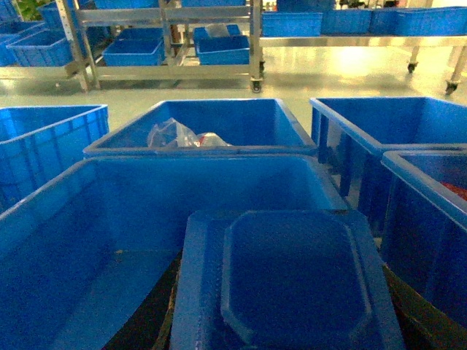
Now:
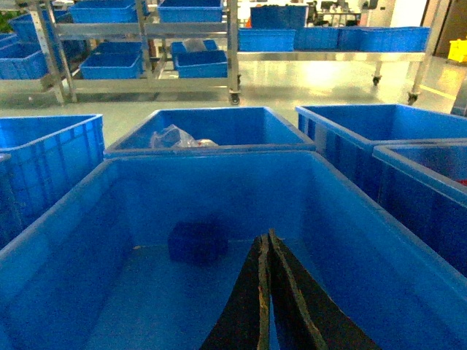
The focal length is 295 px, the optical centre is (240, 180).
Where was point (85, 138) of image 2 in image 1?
[87, 129]
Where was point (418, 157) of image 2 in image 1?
[438, 167]
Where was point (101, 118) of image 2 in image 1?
[105, 108]
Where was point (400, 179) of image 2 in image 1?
[410, 195]
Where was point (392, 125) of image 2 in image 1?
[419, 122]
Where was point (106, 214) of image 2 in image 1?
[76, 221]
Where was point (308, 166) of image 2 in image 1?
[303, 173]
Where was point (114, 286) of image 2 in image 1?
[86, 295]
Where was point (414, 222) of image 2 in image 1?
[423, 247]
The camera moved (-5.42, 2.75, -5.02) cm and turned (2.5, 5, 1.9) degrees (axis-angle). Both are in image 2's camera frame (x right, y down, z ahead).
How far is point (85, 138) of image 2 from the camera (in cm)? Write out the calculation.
Match in image 1: (87, 129)
Lens distortion: small
With the camera's turn undone = (87, 129) rotated by (-2.5, -5, -1.9) degrees = (52, 146)
Disparity in x = 52 - 85 = -33 px
Pixels from centre = 52 - 240 = -188 px
Depth = (focal length * move right - pixels from centre * move ahead) / disparity = (295 * (-5.42) - (-188) * (-5.02)) / (-33) = (-1598.9 - 943.76) / (-33) = -2542.66 / (-33) = 77.1 cm
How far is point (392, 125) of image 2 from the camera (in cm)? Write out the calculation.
Match in image 1: (419, 122)
Lens distortion: small
With the camera's turn undone = (419, 122) rotated by (-2.5, -5, -1.9) degrees = (383, 132)
Disparity in x = 383 - 392 = -9 px, too small to triangulate
Estimated depth ≈ 95.6 cm
